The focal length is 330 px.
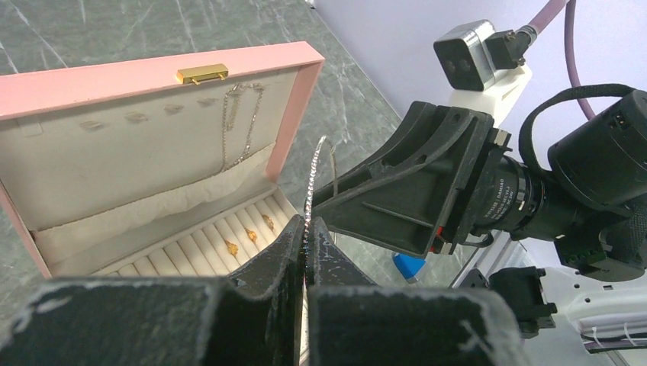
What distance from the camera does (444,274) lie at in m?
0.58

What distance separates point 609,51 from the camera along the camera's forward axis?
0.52 meters

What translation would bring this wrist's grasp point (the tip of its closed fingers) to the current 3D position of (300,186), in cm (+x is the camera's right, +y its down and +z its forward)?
(-2.8, -1.5, 36.7)

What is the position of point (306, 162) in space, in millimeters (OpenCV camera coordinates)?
(-27, -38, 548)

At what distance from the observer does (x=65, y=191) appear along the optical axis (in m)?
0.22

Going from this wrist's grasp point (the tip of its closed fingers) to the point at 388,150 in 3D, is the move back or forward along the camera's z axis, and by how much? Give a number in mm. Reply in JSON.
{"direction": "forward", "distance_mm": 95}

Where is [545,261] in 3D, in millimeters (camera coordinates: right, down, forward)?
(487, 168, 714)

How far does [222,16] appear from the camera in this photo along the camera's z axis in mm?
625

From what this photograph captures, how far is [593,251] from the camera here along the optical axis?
24.5cm

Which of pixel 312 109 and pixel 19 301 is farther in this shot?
pixel 312 109

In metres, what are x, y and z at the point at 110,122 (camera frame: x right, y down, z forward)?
(-0.131, -0.039, 0.202)

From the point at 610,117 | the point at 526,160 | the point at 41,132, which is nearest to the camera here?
the point at 41,132

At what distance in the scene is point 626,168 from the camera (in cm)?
19.5

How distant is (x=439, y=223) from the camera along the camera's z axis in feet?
0.69

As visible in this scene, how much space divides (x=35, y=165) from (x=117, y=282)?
211 mm

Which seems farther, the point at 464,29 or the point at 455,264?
the point at 455,264

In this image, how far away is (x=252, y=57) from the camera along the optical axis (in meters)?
0.24

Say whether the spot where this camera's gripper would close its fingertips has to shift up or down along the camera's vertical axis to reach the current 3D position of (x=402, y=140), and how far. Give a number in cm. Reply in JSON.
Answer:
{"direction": "up", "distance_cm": 5.0}

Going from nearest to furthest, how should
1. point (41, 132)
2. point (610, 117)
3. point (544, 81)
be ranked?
1. point (41, 132)
2. point (610, 117)
3. point (544, 81)

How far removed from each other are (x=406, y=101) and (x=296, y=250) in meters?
0.75

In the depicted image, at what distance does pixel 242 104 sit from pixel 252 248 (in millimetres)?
158

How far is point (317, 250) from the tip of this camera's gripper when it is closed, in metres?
0.05

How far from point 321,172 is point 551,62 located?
0.45m

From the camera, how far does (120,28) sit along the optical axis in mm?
497

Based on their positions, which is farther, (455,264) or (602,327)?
(602,327)

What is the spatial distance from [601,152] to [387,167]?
5.18 inches

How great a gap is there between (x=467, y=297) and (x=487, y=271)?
0.69m
